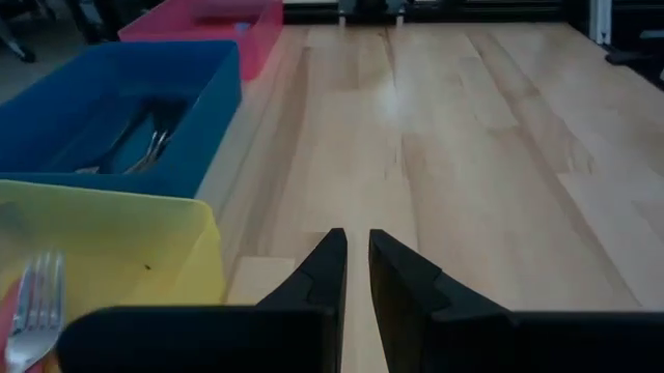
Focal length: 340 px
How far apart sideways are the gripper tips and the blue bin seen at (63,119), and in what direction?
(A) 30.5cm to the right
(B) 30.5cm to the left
(B) 30.5cm to the left
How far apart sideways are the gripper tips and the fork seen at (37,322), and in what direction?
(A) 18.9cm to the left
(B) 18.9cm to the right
(A) 18.9cm to the left
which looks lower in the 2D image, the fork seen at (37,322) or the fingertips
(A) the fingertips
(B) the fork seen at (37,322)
(B) the fork seen at (37,322)
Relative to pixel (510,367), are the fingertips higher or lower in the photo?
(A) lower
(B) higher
(B) higher
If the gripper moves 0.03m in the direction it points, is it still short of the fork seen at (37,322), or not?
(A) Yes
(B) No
(A) Yes
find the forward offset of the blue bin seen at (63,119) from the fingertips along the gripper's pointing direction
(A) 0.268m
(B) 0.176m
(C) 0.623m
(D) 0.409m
(A) 0.268m
